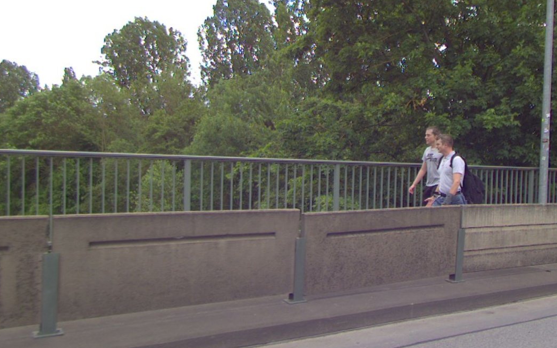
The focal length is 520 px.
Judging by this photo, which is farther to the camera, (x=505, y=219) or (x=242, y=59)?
(x=242, y=59)

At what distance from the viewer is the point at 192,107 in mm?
42658

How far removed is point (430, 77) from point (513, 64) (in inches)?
68.5

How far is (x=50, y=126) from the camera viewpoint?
223 feet

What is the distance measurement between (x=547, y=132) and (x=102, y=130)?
5587cm

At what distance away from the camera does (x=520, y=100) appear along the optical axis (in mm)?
11540

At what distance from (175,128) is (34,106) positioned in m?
30.1

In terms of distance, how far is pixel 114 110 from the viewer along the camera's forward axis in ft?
204

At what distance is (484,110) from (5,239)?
31.1 ft

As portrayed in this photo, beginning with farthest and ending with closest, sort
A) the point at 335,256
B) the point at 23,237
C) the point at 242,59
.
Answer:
1. the point at 242,59
2. the point at 335,256
3. the point at 23,237

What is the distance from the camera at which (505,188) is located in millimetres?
11909

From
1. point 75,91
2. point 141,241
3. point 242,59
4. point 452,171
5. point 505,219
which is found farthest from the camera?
point 242,59

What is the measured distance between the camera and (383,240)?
5.41 m

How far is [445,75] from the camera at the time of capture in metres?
11.9

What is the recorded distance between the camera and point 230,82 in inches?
2139

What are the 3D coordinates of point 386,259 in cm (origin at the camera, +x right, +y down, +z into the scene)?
(113, 86, 543)

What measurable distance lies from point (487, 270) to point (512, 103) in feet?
20.3

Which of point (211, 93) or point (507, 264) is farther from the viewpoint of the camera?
point (211, 93)

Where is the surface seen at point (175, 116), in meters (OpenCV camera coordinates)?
(-8.26, -4.48, 42.37)

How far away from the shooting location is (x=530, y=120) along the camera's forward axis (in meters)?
11.3

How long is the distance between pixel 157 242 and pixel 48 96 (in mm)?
71743

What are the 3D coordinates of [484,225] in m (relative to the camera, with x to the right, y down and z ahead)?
(2.45, 0.59, 6.15)

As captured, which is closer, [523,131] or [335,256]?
[335,256]
